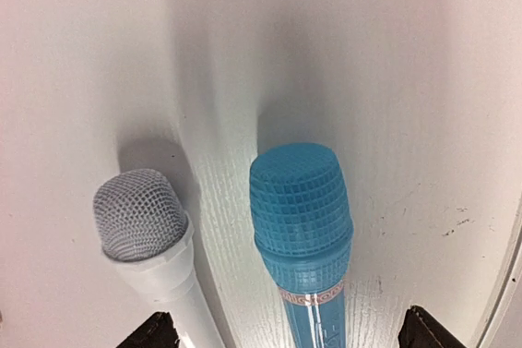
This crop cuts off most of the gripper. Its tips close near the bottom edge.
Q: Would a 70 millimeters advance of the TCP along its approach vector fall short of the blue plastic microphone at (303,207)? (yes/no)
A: No.
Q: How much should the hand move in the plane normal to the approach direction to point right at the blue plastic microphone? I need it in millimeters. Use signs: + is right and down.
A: (+7, -22)
